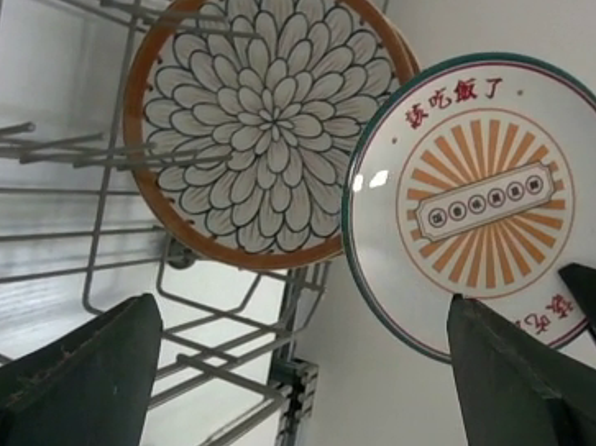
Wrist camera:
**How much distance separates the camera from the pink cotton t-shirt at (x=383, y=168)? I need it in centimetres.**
not visible

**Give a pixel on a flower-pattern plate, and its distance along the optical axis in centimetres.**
(x=261, y=113), 46.2 centimetres

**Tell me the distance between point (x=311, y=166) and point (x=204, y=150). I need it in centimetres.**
7.9 centimetres

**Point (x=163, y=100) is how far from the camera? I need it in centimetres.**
46.3 centimetres

